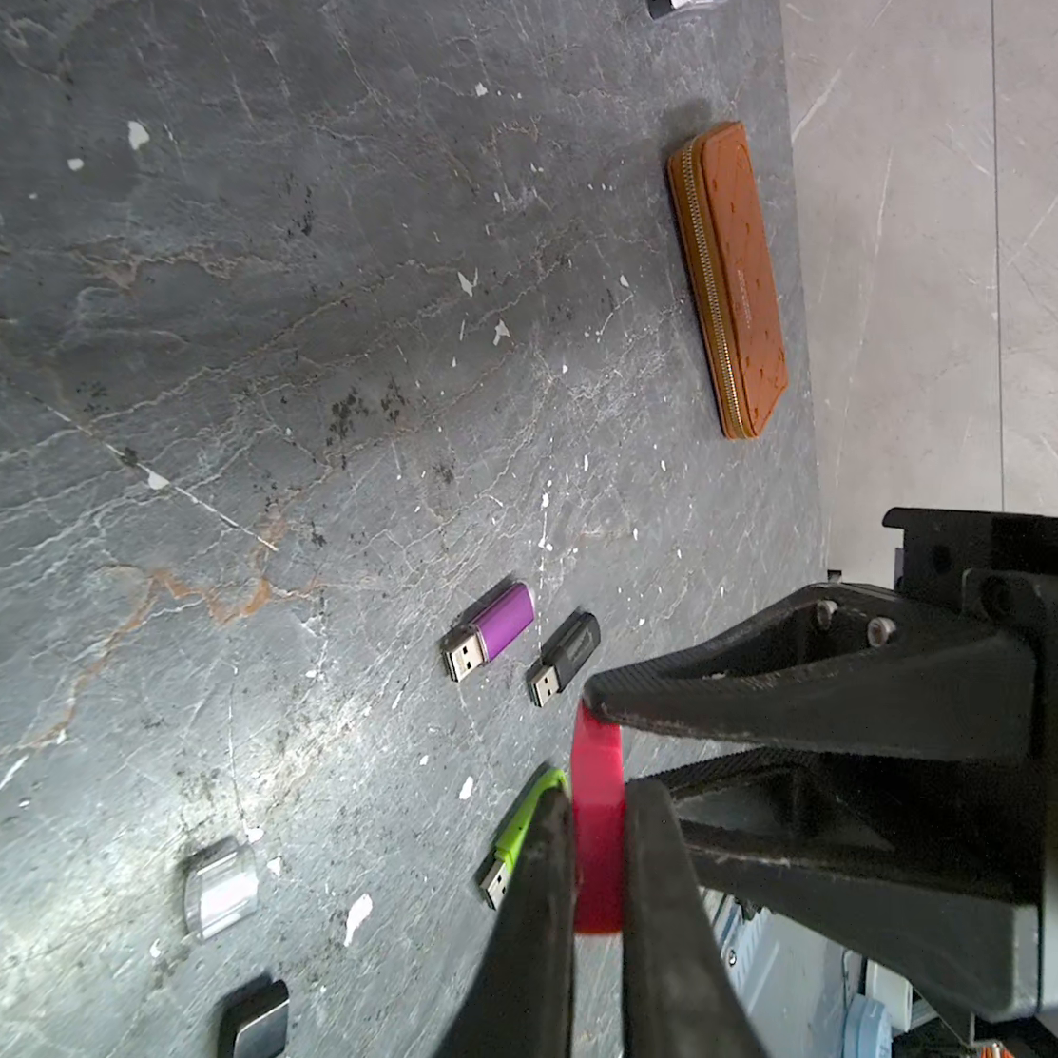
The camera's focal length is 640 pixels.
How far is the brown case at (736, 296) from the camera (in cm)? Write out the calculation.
True span ≈ 18.9 cm
Endpoints: (703, 134), (763, 427)
Span in the image = √((763 − 703)² + (427 − 134)²) = 299 px
Depth = focal length × true span / span in the image = 640 × 18.9 / 299 = 40.5 cm
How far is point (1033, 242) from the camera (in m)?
0.62
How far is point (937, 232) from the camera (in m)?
0.66
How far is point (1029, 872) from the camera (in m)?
0.11
